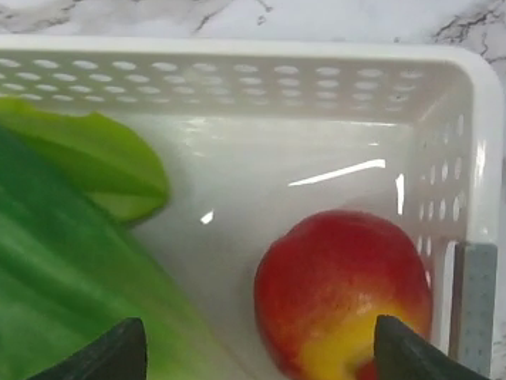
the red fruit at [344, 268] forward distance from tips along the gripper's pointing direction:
4.6 centimetres
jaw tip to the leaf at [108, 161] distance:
12.0 centimetres
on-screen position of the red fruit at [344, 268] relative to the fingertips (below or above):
above
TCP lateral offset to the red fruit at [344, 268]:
right 2.9 centimetres
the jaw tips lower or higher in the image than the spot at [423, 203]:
lower
